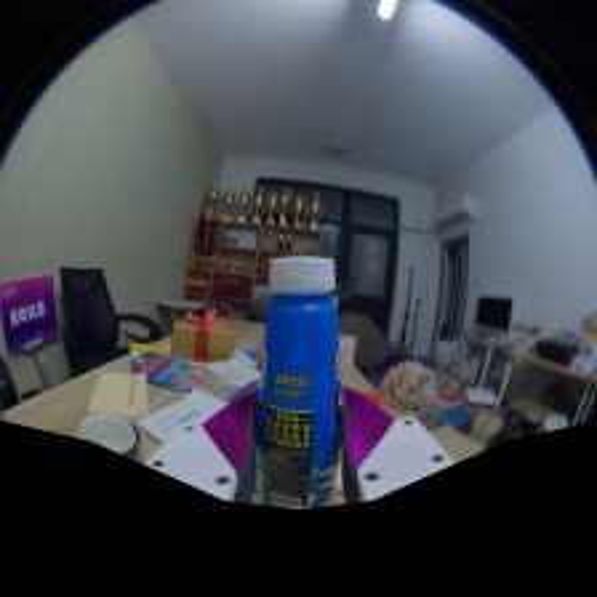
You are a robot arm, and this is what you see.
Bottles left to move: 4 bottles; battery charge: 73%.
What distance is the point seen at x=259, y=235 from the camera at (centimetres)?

308.9 centimeters

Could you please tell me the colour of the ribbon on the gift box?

The ribbon on the gift box is red.

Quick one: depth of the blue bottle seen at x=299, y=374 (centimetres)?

9.5 centimeters

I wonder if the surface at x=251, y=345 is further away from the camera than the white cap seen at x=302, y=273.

yep

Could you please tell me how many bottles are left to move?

4 bottles

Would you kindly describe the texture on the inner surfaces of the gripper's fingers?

Fine parallel ridges

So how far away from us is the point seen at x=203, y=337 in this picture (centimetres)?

68.0 centimeters

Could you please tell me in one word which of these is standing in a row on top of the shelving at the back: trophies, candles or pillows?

Trophies

